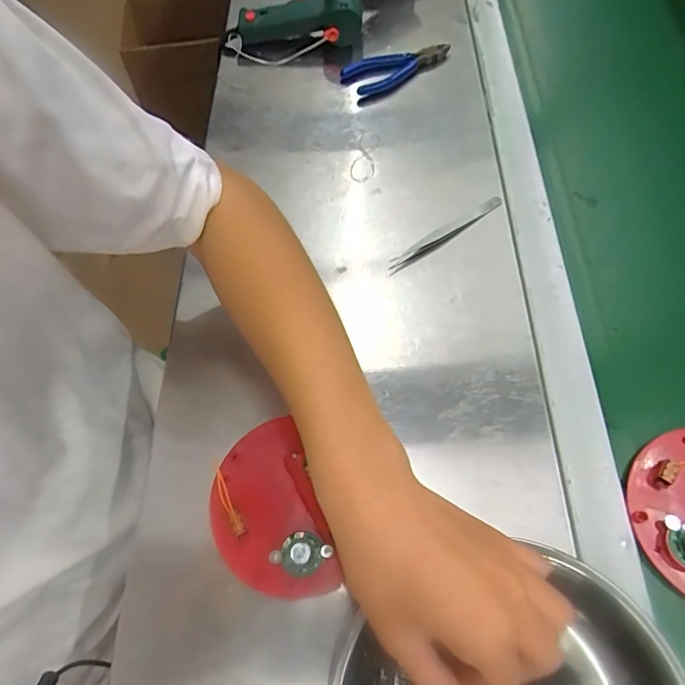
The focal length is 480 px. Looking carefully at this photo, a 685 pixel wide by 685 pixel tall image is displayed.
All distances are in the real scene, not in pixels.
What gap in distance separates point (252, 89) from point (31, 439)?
447 millimetres

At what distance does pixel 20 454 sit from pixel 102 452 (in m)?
0.074

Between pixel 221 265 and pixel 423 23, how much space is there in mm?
525

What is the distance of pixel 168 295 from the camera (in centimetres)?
97.2

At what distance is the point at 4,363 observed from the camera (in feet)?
1.071

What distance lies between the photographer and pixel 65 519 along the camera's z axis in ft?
1.161

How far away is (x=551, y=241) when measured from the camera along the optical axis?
1.455 ft

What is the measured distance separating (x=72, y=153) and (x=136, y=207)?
1.56 inches

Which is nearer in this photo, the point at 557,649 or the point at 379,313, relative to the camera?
the point at 557,649

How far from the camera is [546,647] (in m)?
0.228

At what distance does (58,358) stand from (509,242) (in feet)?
1.302

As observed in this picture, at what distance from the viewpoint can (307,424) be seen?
25.6 centimetres

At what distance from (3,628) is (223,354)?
0.277 meters

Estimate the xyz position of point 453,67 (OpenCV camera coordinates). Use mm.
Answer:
(126, -307, 570)

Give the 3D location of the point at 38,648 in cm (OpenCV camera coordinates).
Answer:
(-23.2, 23.4, 34.5)

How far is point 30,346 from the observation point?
350mm

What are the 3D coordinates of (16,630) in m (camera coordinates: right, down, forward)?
(-0.245, 0.218, 0.342)

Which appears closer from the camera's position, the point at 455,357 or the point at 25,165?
the point at 25,165

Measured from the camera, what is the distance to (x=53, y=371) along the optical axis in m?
0.382

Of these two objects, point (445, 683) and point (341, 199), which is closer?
point (445, 683)

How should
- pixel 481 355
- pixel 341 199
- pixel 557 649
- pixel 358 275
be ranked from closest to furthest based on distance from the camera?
pixel 557 649 < pixel 481 355 < pixel 358 275 < pixel 341 199

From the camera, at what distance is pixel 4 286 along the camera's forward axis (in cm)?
30.4

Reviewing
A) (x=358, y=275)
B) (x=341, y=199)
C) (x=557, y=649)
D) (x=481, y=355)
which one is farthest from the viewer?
(x=341, y=199)
